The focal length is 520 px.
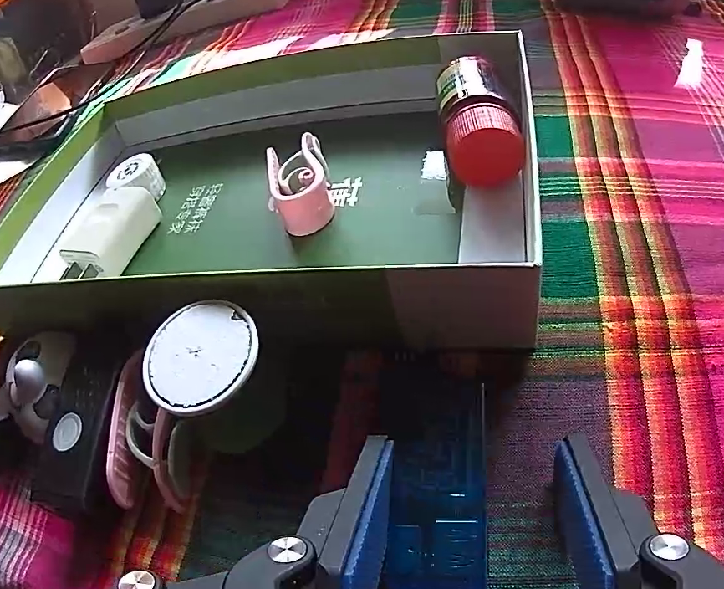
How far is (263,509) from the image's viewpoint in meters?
0.131

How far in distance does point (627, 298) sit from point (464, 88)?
100 millimetres

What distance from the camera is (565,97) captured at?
0.753ft

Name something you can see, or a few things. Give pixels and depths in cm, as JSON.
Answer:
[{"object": "blue translucent case", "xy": [437, 498], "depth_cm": 11.6}]

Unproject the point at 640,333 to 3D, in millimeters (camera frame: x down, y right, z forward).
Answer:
(11, 82, 135)

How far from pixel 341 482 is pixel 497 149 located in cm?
12.1

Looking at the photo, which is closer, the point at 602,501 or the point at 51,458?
the point at 602,501

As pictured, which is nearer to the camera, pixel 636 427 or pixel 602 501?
pixel 602 501

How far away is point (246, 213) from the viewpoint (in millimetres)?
214

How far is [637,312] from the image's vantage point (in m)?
0.140

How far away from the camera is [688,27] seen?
282 millimetres

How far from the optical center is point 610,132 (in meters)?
0.204

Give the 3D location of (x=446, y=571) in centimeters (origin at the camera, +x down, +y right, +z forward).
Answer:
(6.3, 1.7, 10.4)

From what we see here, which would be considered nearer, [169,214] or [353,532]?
[353,532]

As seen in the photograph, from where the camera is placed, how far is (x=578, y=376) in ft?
0.436

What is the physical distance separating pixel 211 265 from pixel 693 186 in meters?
0.194

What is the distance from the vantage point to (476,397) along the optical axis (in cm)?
13.5

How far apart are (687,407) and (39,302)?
22.3 centimetres
